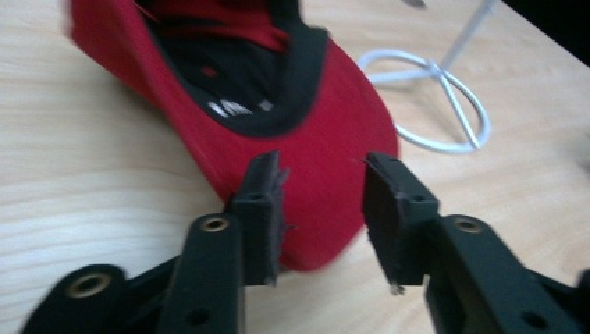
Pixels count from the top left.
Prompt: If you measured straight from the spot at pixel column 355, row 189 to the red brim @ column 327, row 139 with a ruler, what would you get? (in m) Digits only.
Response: 0.041

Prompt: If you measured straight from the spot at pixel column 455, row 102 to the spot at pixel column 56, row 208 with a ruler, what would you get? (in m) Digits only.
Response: 0.307

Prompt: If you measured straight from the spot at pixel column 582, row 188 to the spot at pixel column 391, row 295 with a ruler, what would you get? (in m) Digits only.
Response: 0.238

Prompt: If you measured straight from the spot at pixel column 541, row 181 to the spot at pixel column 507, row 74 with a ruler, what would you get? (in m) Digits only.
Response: 0.182

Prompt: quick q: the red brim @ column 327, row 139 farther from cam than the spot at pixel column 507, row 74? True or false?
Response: False.

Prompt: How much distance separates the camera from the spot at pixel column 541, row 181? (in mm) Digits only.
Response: 263

